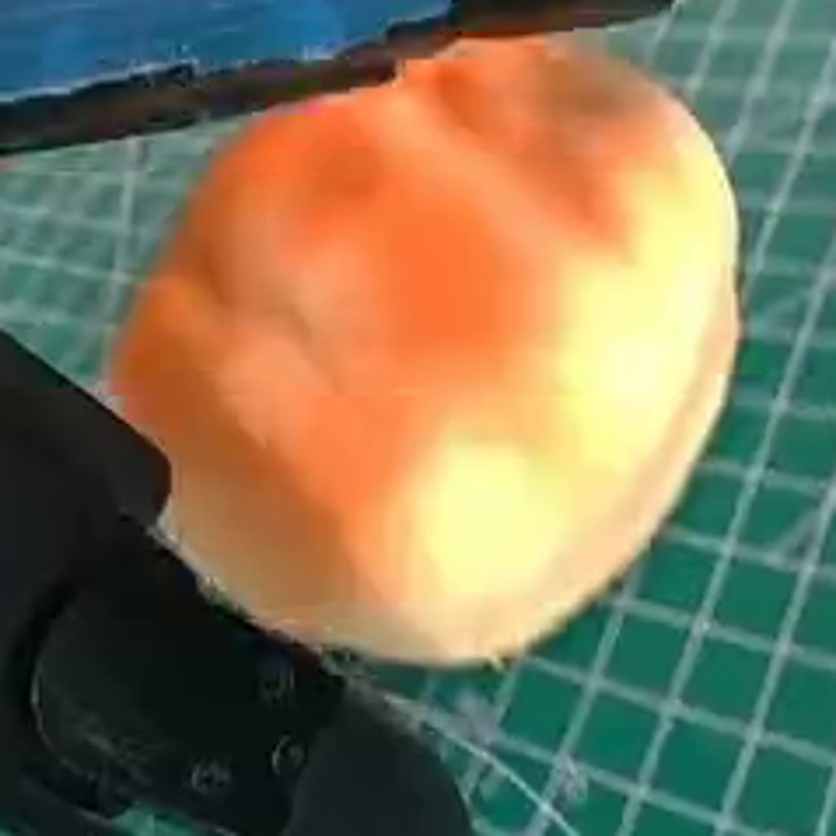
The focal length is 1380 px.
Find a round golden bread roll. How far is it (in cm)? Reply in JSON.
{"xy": [456, 337], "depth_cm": 13.8}
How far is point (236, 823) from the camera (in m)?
0.10
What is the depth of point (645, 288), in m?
0.14
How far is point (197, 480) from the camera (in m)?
0.15
